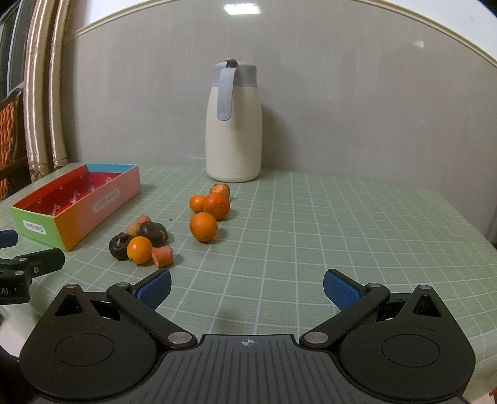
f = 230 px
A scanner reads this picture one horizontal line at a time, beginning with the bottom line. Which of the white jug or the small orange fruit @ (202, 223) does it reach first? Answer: the small orange fruit
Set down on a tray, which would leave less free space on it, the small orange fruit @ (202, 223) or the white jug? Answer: the white jug
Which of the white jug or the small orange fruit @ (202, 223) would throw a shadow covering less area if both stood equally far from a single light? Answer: the small orange fruit
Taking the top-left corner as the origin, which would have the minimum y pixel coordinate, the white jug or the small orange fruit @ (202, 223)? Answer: the white jug
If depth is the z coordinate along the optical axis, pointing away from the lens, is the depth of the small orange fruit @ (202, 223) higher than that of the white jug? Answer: no
